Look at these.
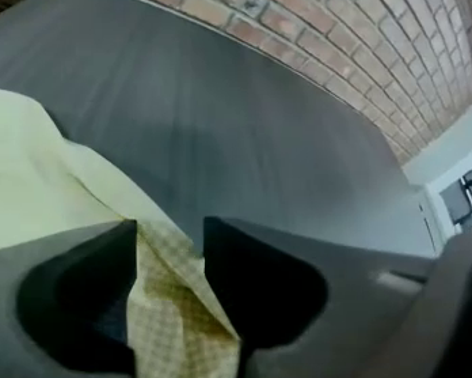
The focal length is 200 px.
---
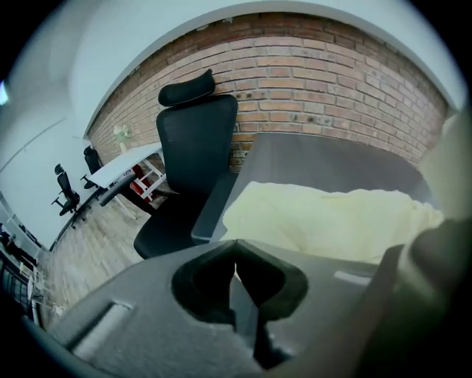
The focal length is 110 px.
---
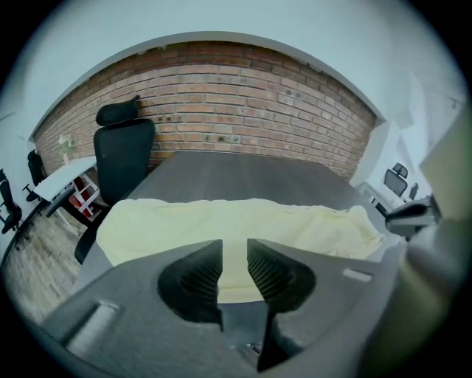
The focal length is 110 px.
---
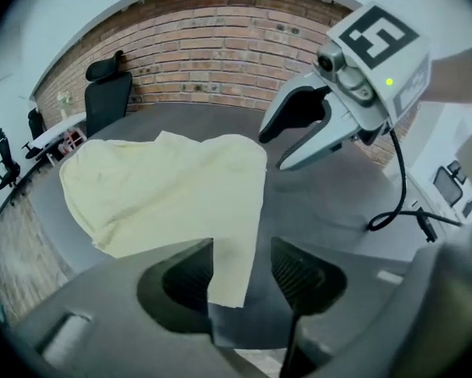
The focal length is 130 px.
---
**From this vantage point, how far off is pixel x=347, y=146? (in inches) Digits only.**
17.2

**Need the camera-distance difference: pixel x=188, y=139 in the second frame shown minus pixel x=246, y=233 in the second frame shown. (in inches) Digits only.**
15.4

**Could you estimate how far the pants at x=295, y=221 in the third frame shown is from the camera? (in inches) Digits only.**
11.2

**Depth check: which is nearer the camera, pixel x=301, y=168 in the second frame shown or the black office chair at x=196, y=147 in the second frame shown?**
pixel x=301, y=168 in the second frame shown

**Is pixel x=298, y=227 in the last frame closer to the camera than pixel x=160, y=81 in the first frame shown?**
yes

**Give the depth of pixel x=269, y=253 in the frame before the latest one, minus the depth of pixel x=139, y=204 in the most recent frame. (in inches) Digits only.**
-3.1

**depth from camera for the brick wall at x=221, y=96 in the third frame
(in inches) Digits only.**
21.1

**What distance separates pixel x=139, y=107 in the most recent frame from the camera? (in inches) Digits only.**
26.5

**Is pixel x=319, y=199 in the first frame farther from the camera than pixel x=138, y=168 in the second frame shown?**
no

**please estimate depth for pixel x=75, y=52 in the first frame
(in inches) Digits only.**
5.7

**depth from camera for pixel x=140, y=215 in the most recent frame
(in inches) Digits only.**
5.7

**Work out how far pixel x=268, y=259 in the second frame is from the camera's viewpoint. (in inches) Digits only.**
2.7

